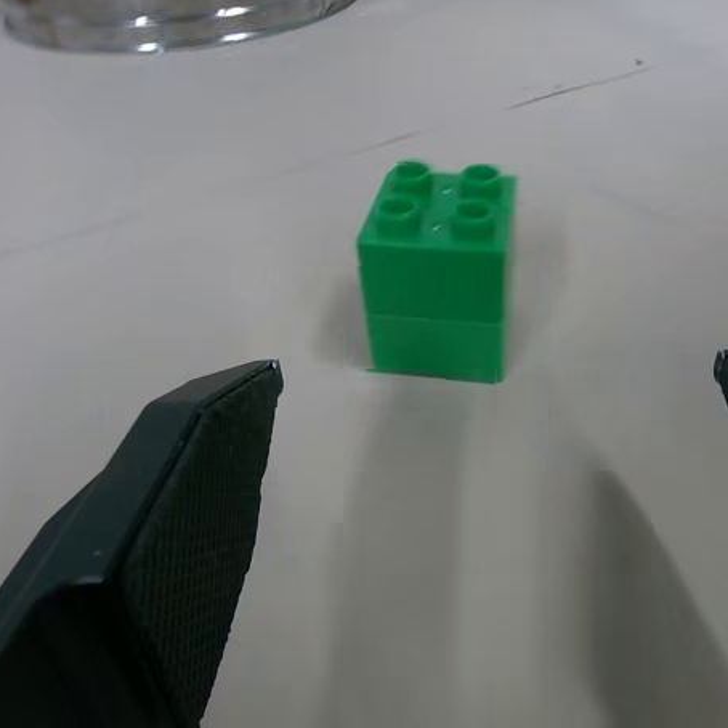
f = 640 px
Any idea how wide the cube is?
Options: 0.016 meters | 0.031 meters
0.031 meters

Give me a length estimate for the cube.
Options: 0.048 meters | 0.077 meters
0.048 meters

Work out how far the cube is from the camera's viewpoint.
Options: 0.510 meters | 0.325 meters | 0.207 meters | 0.132 meters
0.132 meters

